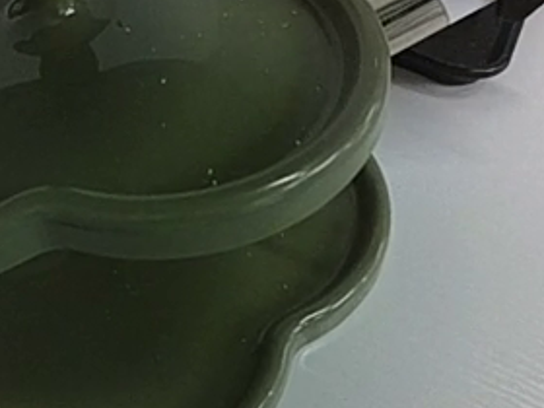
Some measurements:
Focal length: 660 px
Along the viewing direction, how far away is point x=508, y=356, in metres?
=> The depth is 0.29 metres.
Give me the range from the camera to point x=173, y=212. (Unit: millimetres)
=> Its depth is about 170 millimetres.
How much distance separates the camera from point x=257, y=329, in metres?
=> I'd say 0.29 metres.
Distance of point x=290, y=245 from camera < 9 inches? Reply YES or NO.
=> NO
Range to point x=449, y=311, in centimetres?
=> 31 centimetres or so.
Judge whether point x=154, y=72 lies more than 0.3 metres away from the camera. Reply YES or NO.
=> NO
